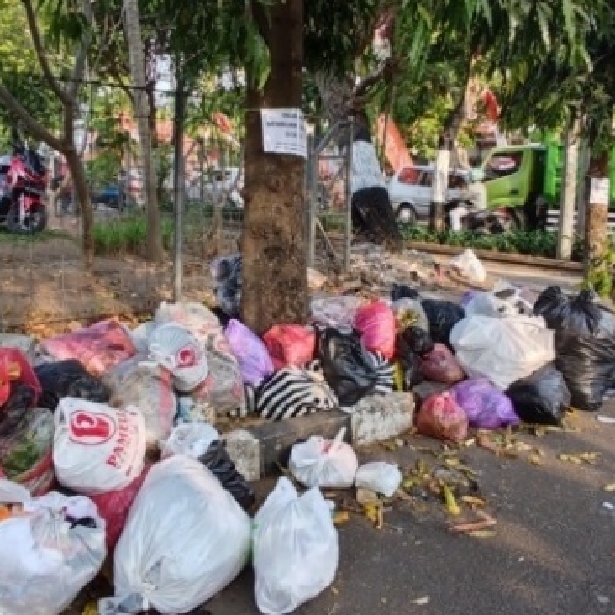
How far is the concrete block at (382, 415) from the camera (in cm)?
392.9
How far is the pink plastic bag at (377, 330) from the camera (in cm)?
428.1
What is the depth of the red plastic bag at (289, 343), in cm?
401.2
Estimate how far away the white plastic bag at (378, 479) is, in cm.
322.9
